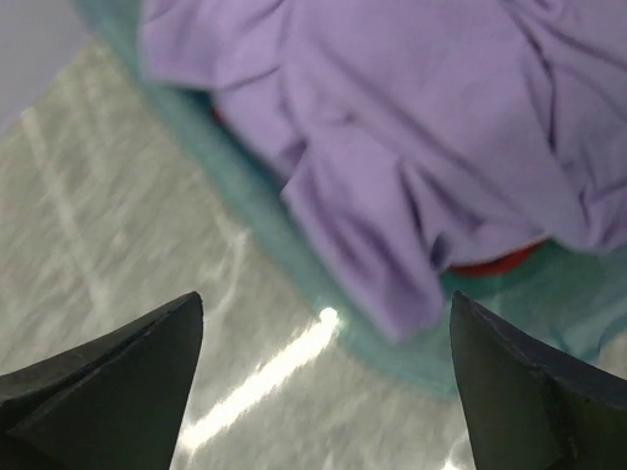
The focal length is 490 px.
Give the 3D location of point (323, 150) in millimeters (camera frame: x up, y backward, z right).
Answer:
(41, -235, 5)

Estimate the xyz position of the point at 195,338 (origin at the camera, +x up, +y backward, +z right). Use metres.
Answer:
(-0.031, -0.144, -0.035)

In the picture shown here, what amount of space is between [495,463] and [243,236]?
0.250 metres

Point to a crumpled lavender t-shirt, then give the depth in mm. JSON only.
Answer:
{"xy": [455, 91], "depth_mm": 206}

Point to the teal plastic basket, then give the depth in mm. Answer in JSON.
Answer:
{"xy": [430, 368], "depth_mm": 218}

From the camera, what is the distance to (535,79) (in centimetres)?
20.0

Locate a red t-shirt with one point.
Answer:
(500, 263)

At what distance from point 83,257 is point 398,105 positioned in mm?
272

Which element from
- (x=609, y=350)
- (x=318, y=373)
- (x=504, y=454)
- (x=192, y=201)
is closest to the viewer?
(x=504, y=454)

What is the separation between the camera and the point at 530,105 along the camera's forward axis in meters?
0.200

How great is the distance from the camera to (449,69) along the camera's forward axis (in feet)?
0.676

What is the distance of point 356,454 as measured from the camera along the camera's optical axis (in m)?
0.305

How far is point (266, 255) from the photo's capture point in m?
0.325

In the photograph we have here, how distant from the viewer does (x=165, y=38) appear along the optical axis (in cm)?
24.9

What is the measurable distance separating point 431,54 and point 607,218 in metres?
0.112

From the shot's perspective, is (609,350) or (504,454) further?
(609,350)

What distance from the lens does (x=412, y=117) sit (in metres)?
0.214

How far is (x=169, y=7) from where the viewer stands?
0.827 feet

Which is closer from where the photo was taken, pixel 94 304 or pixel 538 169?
pixel 538 169

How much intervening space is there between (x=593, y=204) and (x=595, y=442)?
0.623 feet
